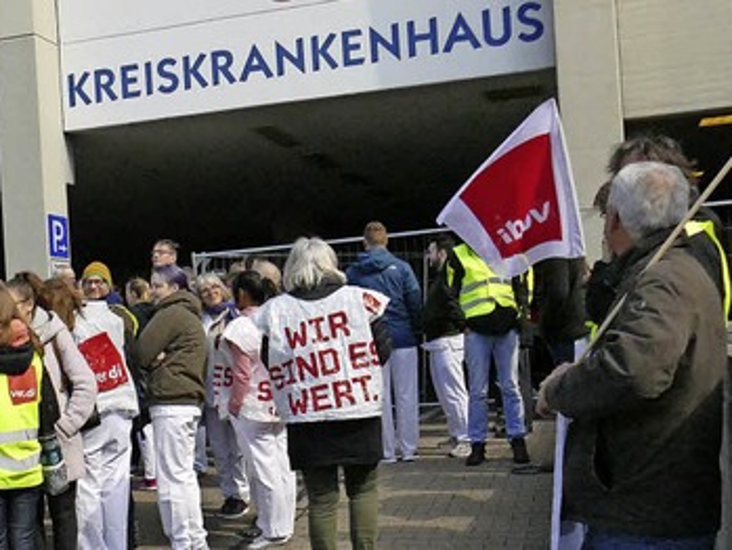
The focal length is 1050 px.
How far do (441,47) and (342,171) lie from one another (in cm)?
692

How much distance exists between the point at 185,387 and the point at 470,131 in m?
9.41

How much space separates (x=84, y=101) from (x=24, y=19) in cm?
118

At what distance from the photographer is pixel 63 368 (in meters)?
5.40

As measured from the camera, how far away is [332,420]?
5245 millimetres

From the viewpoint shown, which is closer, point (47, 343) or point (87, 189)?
point (47, 343)

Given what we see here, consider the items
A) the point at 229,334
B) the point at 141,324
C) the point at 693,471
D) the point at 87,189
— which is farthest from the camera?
the point at 87,189

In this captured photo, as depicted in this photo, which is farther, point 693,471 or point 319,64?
point 319,64

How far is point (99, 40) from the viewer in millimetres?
12549

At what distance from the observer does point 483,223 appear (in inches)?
192

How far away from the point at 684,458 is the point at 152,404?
4.06 meters

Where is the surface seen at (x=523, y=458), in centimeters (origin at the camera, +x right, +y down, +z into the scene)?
(117, 137, 790)

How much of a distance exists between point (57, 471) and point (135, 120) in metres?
8.11

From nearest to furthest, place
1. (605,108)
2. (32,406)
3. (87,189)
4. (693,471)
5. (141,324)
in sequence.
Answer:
1. (693,471)
2. (32,406)
3. (141,324)
4. (605,108)
5. (87,189)

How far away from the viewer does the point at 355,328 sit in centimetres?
540

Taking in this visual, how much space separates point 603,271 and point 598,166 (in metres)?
7.44

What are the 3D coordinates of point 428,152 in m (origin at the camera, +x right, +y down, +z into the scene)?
(1.00, -1.95, 16.75)

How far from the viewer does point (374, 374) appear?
5.37 m

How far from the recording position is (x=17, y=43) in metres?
12.3

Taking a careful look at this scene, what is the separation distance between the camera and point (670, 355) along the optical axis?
2.79 meters

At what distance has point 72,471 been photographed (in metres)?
5.39

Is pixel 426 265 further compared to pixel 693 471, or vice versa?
pixel 426 265

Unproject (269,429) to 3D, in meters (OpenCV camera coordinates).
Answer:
(-0.58, 0.93, 6.28)
